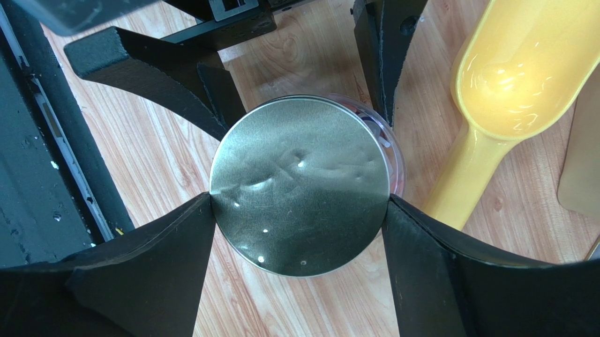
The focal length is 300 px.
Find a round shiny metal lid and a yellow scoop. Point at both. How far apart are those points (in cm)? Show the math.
Round shiny metal lid: pixel (301, 180), depth ~ 13.2 cm
Yellow scoop: pixel (526, 62), depth ~ 16.8 cm
Difference across the image ~ 14.3 cm
Depth difference = 16.8 - 13.2 = 3.6 cm
Total distance = sqrt(difference across the image**2 + depth difference**2) = sqrt(14.3**2 + 3.6**2) = 14.7 cm
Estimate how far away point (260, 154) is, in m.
0.133
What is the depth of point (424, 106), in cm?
19.9
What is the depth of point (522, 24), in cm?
16.1
